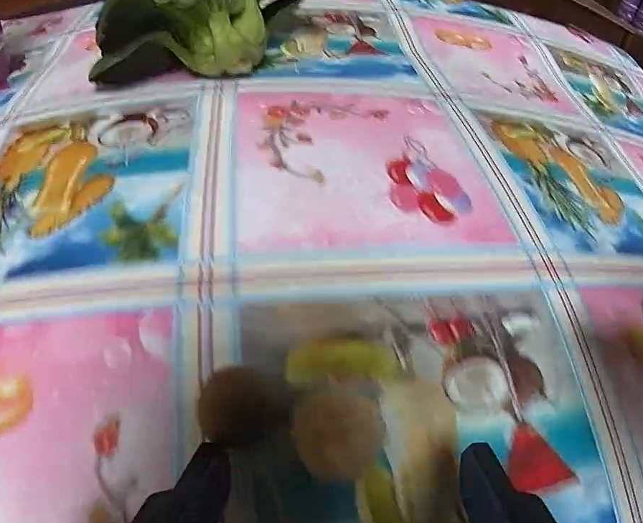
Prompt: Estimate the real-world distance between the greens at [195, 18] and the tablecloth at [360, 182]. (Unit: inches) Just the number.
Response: 5.4

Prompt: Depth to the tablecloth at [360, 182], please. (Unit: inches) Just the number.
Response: 7.8

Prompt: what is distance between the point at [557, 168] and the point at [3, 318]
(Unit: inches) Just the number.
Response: 11.5

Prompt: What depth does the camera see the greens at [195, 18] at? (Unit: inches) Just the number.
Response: 8.6

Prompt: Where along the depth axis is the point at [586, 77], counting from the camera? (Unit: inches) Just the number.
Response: 14.0

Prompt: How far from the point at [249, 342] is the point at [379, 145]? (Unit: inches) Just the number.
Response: 5.1

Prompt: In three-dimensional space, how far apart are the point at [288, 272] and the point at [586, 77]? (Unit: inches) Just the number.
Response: 15.3

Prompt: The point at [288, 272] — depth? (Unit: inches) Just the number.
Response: 6.3

